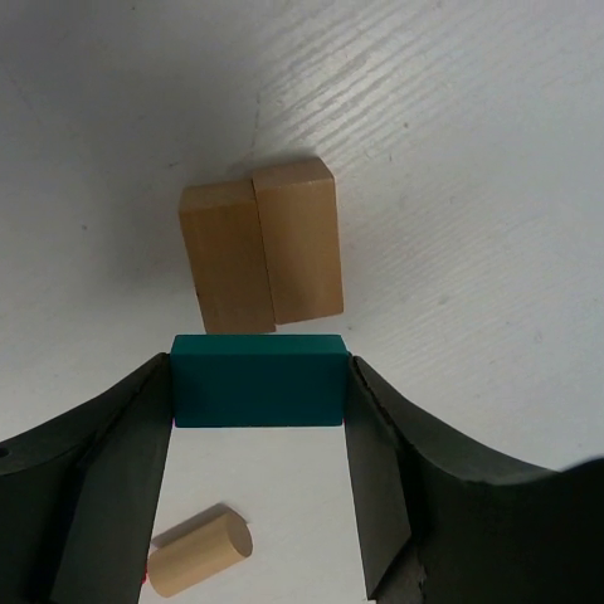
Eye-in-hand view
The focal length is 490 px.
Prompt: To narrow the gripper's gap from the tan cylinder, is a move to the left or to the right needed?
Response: left

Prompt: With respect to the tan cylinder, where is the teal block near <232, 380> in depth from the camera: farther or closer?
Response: closer

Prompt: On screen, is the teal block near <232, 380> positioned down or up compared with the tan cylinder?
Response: up

